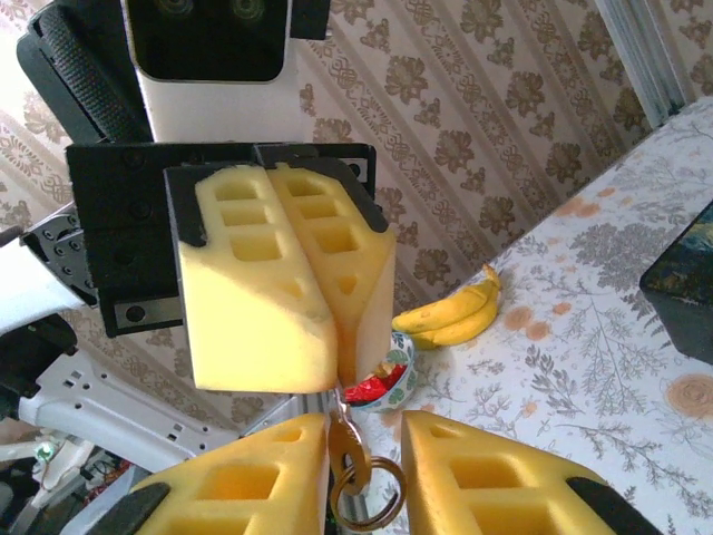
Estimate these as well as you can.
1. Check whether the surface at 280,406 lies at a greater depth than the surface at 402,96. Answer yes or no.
yes
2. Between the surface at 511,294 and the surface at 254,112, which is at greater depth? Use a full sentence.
Depth comparison of the surface at 511,294 and the surface at 254,112: the farther is the surface at 511,294.
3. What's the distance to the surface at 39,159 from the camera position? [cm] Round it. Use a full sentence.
The distance between the lens and the surface at 39,159 is 60 centimetres.
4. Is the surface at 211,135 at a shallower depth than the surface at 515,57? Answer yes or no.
yes
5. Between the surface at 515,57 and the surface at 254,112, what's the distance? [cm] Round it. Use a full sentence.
From the surface at 515,57 to the surface at 254,112 it is 66 centimetres.
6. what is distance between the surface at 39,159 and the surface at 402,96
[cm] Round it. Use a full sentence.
The direct distance between the surface at 39,159 and the surface at 402,96 works out to 53 centimetres.
